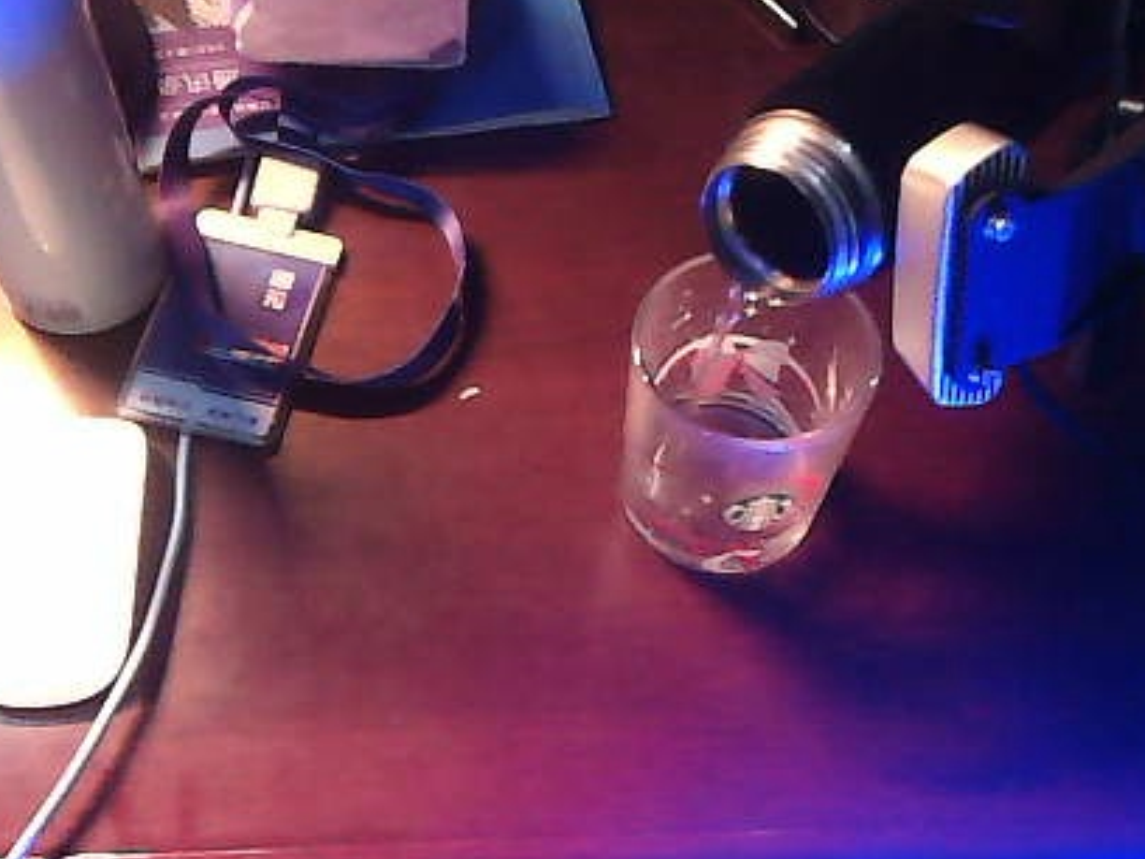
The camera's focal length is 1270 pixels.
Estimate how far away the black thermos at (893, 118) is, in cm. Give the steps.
Actual size ≈ 9.9 cm
Edges: (727, 266), (994, 29)
Size in the image = √((994 − 727)² + (266 − 29)²) = 357 px
Distance from the camera = focal length × actual size / size in the image = 1270 × 9.9 / 357 = 35.2 cm
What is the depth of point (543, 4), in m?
0.595
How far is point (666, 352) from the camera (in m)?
0.427
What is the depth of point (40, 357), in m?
0.501
